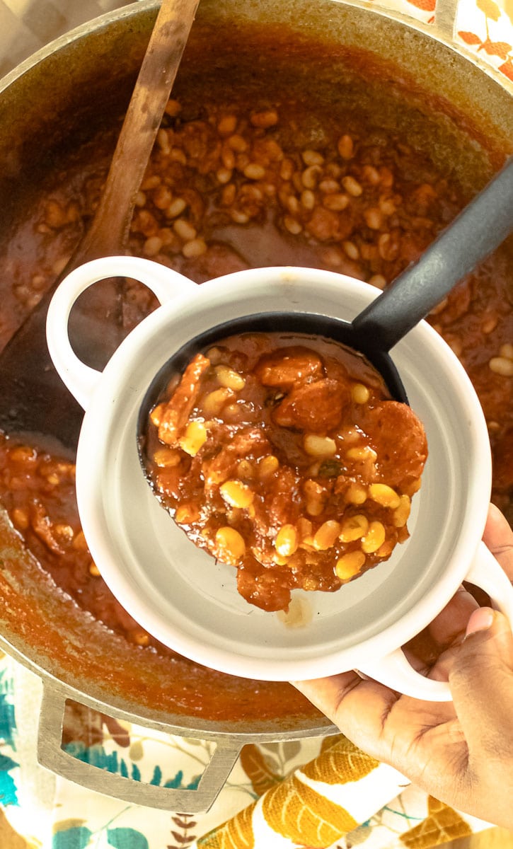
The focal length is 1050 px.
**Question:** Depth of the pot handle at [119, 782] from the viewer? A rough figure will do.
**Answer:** 17 inches.

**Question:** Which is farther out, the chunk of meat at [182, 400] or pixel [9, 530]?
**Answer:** Pixel [9, 530].

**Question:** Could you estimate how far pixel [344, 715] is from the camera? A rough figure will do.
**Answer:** 16 inches.

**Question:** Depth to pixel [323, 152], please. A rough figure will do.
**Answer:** 18 inches.

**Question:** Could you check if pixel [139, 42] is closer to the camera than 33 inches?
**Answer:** Yes.

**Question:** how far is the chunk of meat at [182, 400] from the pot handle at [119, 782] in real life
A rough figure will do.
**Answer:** 7 inches.

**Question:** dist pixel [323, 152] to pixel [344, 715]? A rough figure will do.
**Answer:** 9 inches.

